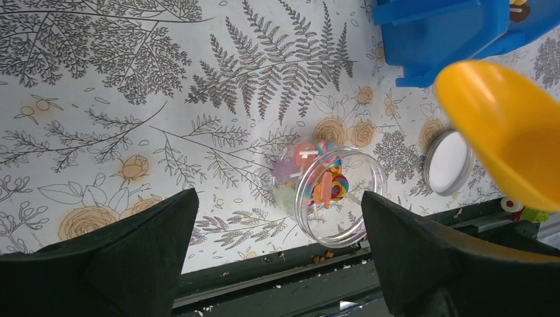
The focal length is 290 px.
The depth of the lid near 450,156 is 36 cm.
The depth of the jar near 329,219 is 31 cm.
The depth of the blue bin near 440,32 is 22 cm.
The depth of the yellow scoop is 19 cm.
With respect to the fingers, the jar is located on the right.
